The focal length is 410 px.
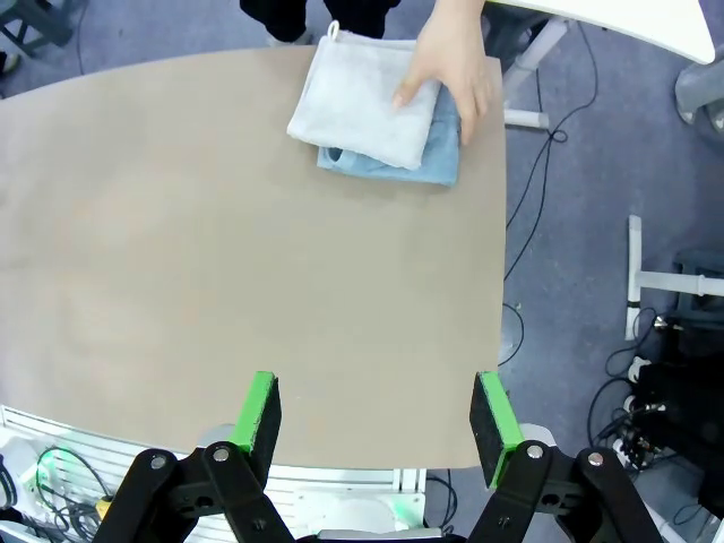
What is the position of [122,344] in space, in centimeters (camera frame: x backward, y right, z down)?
(-53.8, -36.2, 9.7)

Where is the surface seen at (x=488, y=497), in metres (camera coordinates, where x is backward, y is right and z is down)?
(-1.432, 0.498, 0.870)

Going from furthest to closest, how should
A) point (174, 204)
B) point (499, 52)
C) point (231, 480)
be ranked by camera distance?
point (499, 52) → point (174, 204) → point (231, 480)

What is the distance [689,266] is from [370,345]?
1.55m

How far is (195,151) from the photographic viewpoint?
526 millimetres

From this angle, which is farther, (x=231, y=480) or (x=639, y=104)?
(x=639, y=104)

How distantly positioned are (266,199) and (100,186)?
0.28 m

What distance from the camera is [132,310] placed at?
536mm

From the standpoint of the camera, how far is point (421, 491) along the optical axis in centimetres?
68.1

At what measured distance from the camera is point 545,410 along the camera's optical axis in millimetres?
1452

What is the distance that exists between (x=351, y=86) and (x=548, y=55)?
52.80 inches

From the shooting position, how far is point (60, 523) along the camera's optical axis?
2.214 ft

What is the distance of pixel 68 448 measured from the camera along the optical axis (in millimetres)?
689

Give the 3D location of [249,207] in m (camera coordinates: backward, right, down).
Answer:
(-0.529, -0.153, -0.097)

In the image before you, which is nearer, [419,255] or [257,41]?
[419,255]

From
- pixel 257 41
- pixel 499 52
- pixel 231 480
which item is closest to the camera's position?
pixel 231 480

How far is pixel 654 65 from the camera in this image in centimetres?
136.9

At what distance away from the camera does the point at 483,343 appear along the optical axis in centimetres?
53.7

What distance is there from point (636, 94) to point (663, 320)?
985 mm

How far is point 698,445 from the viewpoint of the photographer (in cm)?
92.1

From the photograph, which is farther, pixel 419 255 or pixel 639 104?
pixel 639 104

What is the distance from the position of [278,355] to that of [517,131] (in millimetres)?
1283

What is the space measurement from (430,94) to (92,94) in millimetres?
538
